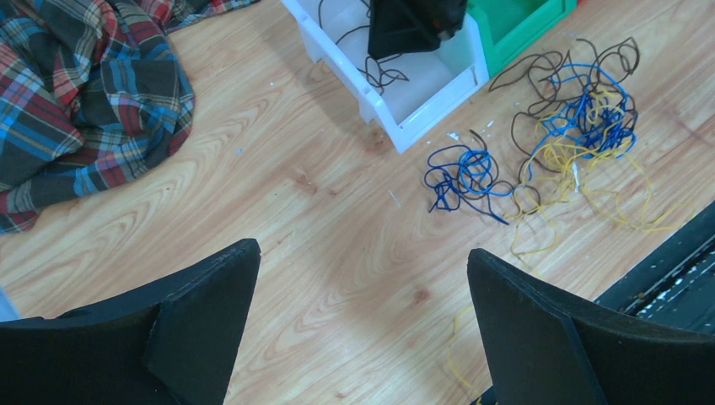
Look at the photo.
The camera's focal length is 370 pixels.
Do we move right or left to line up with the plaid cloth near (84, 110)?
Left.
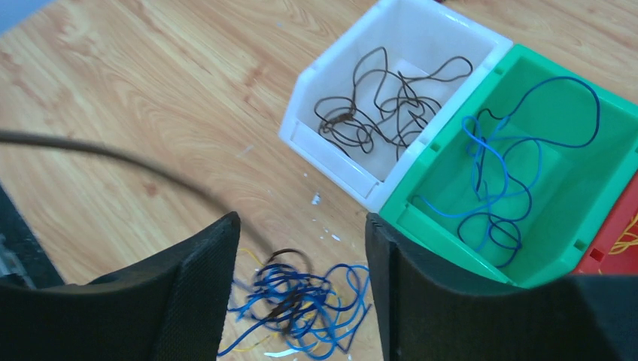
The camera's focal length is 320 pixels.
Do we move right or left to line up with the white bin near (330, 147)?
Right.
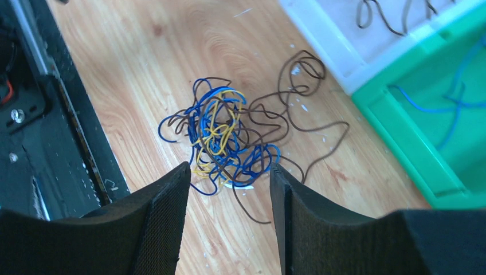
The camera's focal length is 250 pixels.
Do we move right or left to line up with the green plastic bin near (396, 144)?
Right.
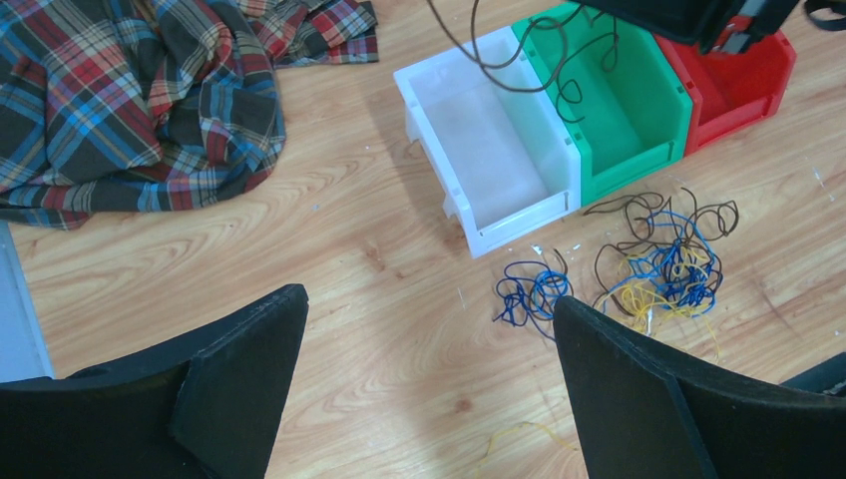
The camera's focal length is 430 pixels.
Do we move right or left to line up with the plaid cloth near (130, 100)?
Left.
